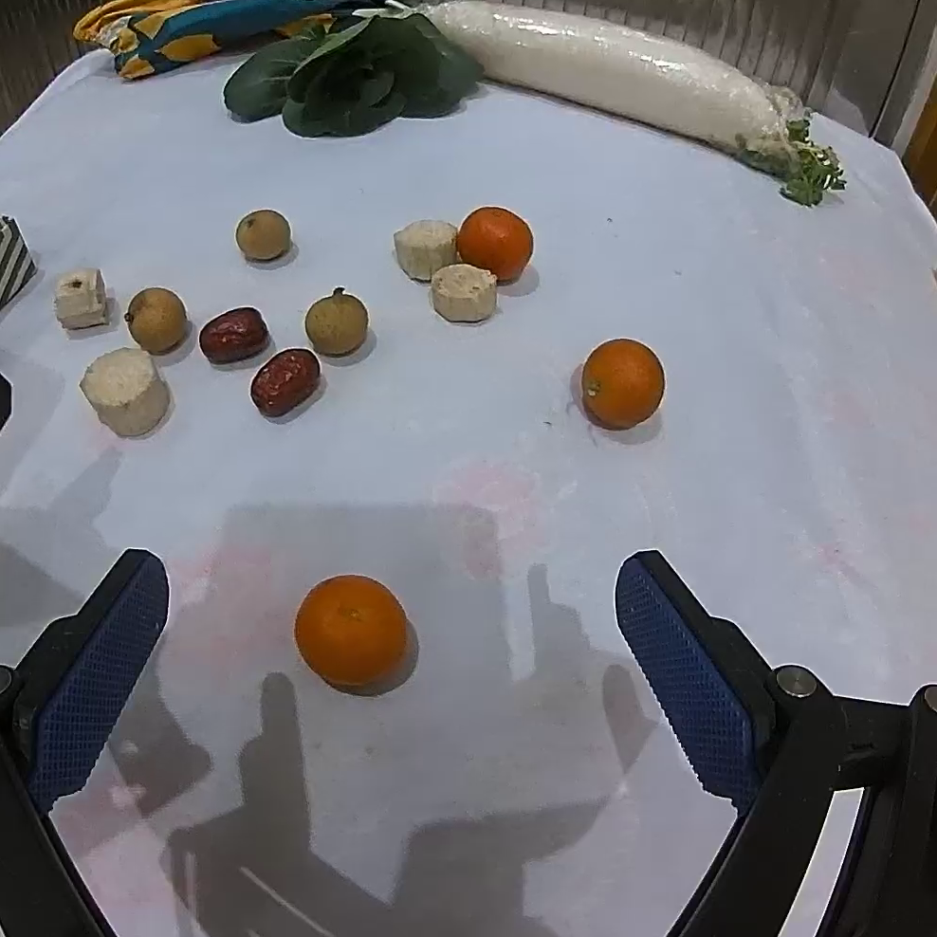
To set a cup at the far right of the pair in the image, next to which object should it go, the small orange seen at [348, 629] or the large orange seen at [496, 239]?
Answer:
the large orange
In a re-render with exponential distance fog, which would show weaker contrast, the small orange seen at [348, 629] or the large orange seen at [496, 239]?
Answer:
the large orange
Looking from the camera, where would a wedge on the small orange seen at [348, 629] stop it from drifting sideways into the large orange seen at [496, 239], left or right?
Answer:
right
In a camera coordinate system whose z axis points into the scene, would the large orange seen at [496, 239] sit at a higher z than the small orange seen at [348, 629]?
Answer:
yes
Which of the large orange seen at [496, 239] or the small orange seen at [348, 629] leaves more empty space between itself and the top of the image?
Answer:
the small orange
